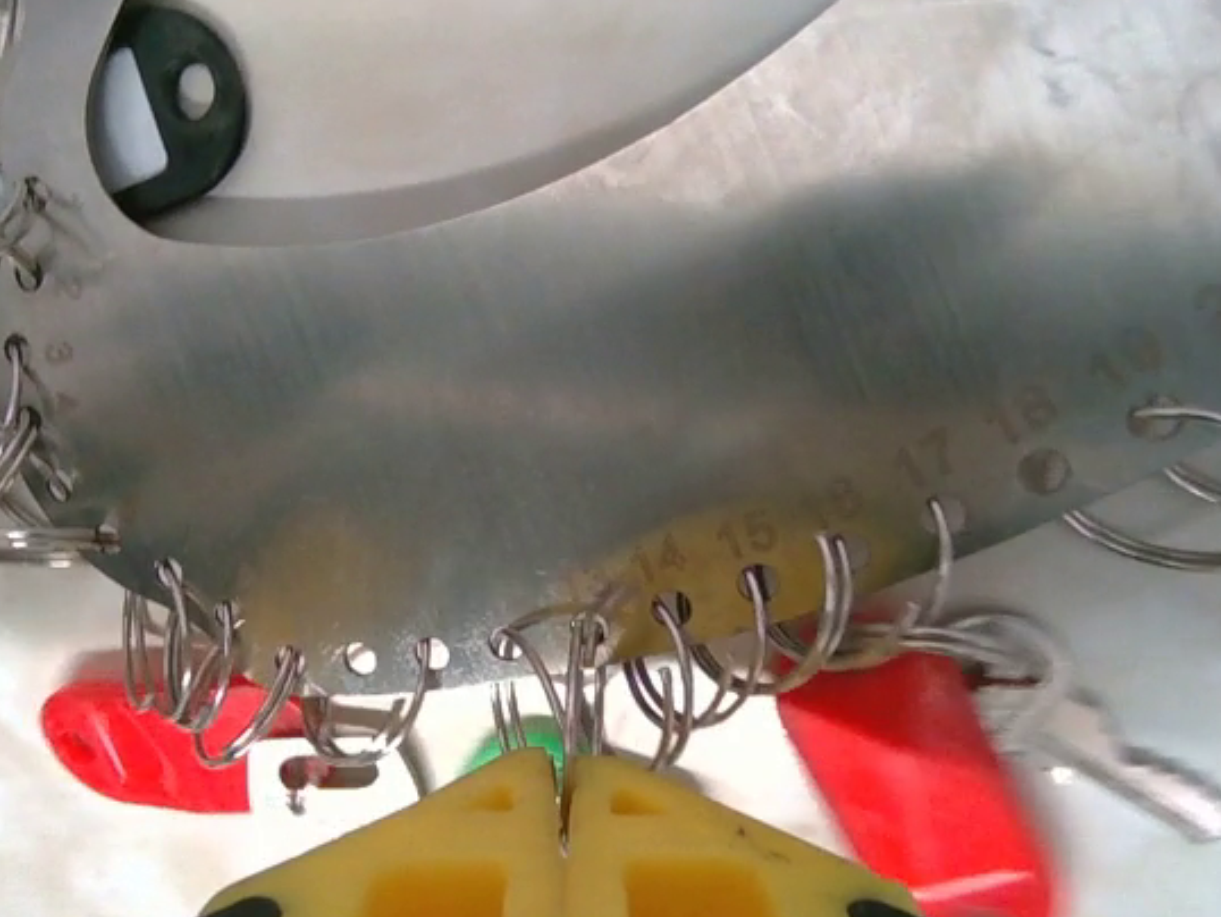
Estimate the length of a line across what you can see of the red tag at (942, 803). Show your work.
Actual size ≈ 2.0 cm
Edge pixels: (853, 847), (1008, 771)
Size in the image = √((1008 - 853)² + (847 - 771)²) = 173 px
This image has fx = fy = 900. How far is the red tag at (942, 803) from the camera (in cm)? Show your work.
Depth = focal length × actual size / size in the image = 900 × 2.0 / 173 = 10.4 cm
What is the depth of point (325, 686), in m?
0.115
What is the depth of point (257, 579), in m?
0.113
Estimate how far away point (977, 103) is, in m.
0.082
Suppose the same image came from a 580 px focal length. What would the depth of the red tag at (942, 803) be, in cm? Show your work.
Depth = focal length × actual size / size in the image = 580 × 2.0 / 173 = 6.7 cm
